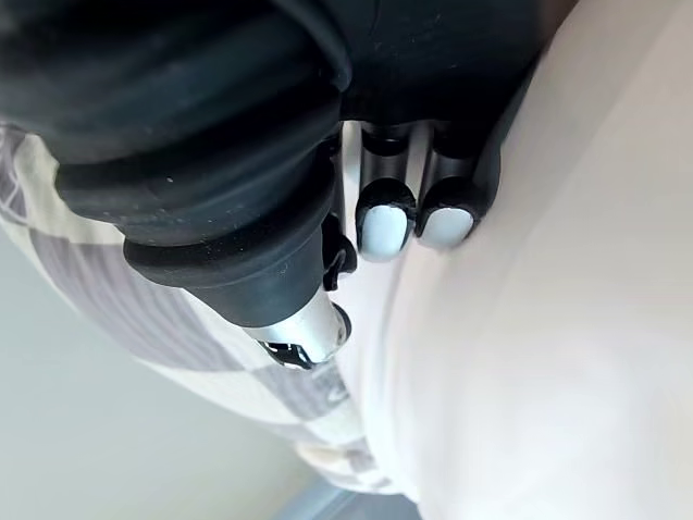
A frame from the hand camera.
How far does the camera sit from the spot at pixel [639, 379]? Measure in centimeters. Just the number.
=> 6.8
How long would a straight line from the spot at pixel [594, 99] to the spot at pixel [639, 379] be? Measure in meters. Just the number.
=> 0.059
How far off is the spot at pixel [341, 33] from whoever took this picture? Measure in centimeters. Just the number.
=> 5.5
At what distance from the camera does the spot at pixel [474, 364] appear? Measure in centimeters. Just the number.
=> 10.4
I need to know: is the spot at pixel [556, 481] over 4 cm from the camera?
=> Yes.
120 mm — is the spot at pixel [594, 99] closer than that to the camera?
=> Yes.
